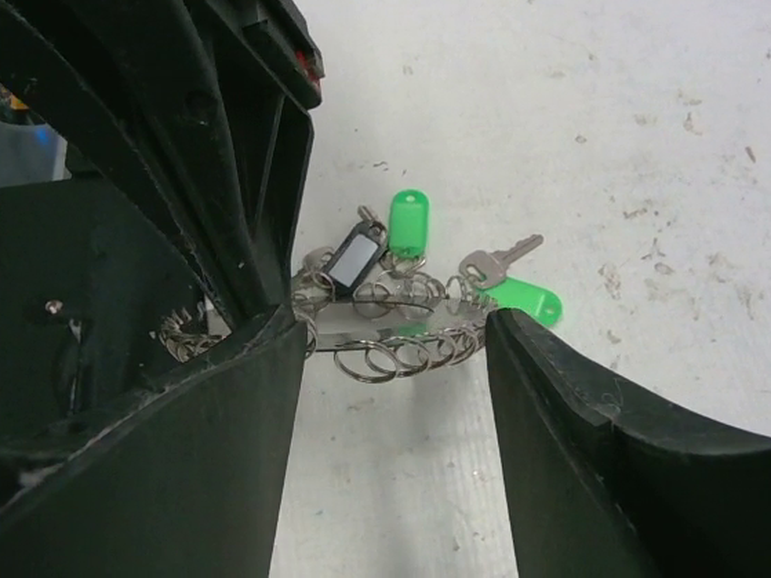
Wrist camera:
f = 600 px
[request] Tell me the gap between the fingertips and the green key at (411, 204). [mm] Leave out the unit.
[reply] 202
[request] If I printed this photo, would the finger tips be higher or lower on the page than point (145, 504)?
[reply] higher
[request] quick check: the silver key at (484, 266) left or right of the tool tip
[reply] right
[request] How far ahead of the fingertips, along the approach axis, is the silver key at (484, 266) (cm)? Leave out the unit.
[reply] 12.7
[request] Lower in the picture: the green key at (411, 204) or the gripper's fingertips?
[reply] the gripper's fingertips
